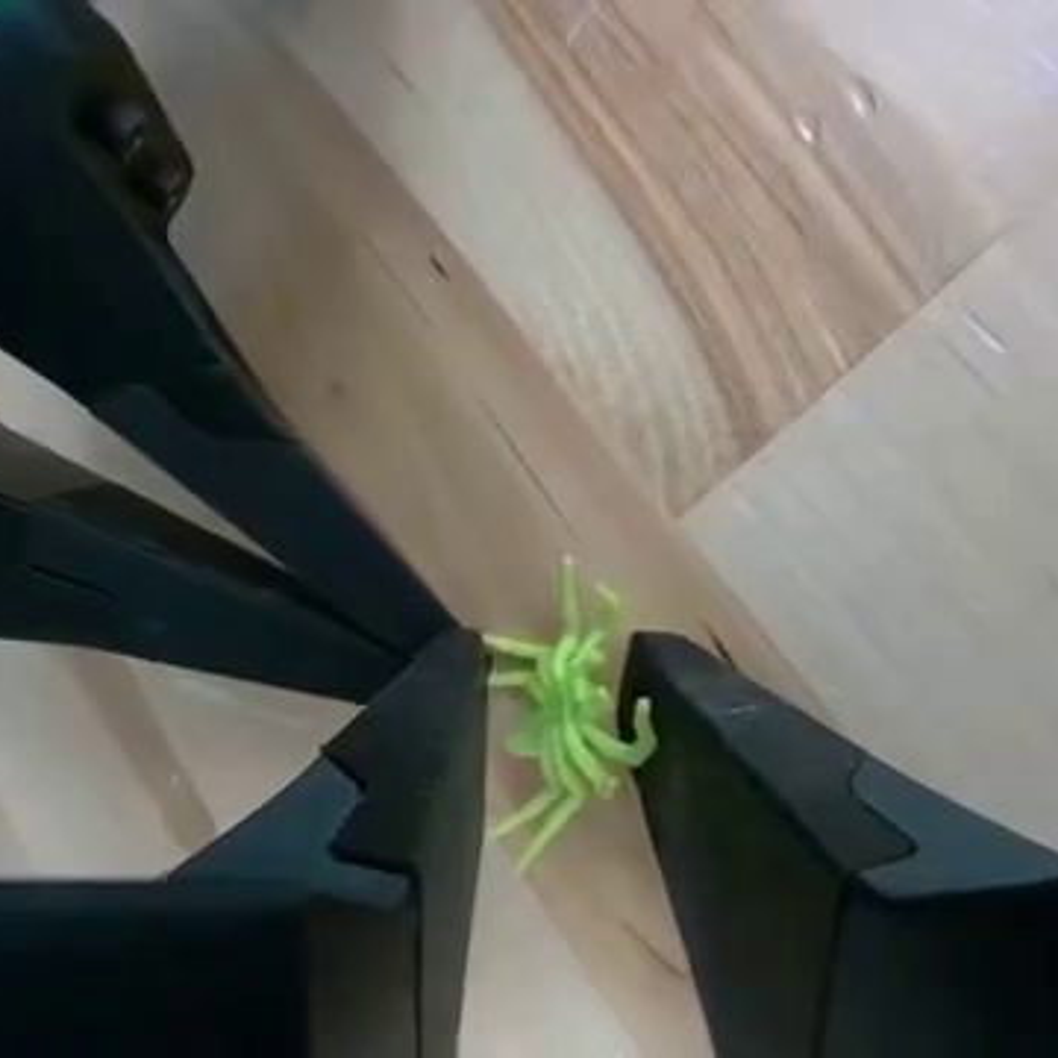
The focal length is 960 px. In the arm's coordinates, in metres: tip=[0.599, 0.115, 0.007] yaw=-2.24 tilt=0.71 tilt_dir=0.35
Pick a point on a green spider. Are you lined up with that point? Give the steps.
Green spider: pixel (565, 733)
Where the gripper would land if it went straight down: (584, 692)
Gap right in the image ≈ -0.001 m
Gap up in the image ≈ -0.005 m
Image right, in the arm's axes = (cos(yaw), sin(yaw)) = (cos(-2.24), sin(-2.24)) = (-0.620, -0.784)
Image up, in the arm's axes = (-sin(yaw), cos(yaw)) = (0.784, -0.620)
Move = gap right × image right + gap up × image up = -0.001 × (-0.620, -0.784) + (-0.005) × (0.784, -0.620) = (-0.003, 0.004) m
Target = tip + move = (0.599, 0.115) + (-0.003, 0.004) = (0.596, 0.119) m
Length of the move = √((-0.003)² + 0.004²) = 0.005 m
Lined up (within 0.02 m)? 0.005 < 0.02, so yes
